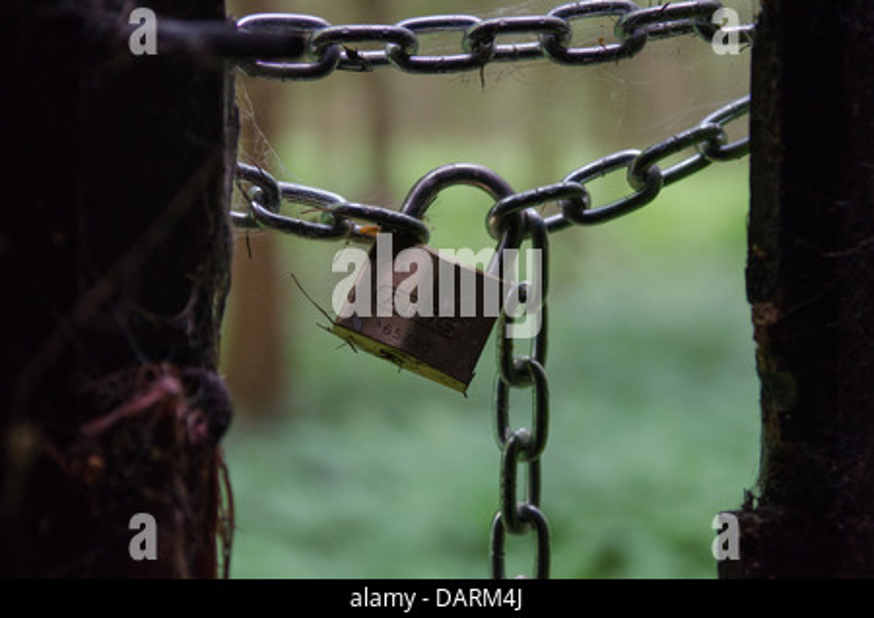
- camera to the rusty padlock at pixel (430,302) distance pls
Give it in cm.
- Approx. 53 cm.
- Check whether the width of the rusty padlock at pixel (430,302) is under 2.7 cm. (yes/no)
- No.
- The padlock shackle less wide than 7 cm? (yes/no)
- Yes.
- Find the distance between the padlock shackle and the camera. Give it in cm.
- Approx. 55 cm.
